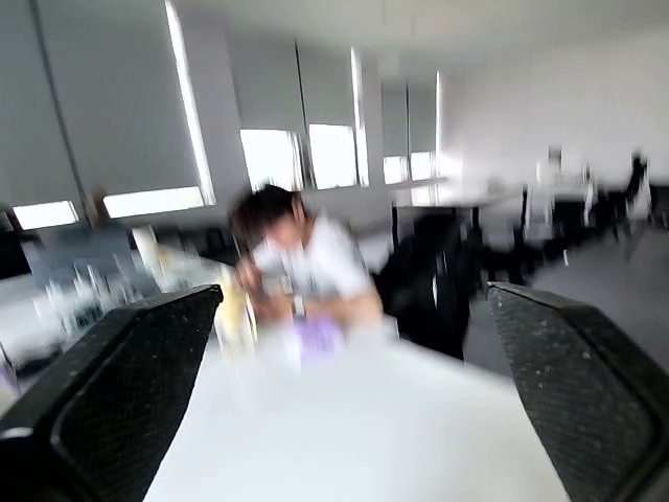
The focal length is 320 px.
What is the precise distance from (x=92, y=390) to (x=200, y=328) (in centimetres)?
3.3

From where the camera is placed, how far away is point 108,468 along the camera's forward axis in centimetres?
5.5

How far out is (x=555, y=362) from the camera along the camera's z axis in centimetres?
6.7

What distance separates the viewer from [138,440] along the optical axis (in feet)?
0.20

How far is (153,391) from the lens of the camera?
66 millimetres

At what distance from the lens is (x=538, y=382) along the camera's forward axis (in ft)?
0.24

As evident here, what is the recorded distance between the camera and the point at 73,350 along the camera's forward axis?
5.8 centimetres

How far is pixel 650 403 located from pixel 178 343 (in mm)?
90

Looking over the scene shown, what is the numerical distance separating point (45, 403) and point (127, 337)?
0.01 m

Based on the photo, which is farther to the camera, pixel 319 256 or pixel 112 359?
pixel 319 256

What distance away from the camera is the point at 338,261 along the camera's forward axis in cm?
95.9

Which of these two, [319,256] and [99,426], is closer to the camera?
[99,426]

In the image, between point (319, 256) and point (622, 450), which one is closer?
point (622, 450)

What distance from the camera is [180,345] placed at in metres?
0.08

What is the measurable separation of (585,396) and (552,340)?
0.042ft

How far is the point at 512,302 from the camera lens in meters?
0.08

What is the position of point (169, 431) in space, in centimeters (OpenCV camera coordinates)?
(-3.9, 3.6, 7.1)

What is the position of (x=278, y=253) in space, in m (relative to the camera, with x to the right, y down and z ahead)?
(-0.210, -0.056, 1.017)

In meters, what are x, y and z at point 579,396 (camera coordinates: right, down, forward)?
(0.045, 0.024, 0.060)

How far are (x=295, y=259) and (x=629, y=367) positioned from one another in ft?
3.25

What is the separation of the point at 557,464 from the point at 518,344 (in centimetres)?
2.6
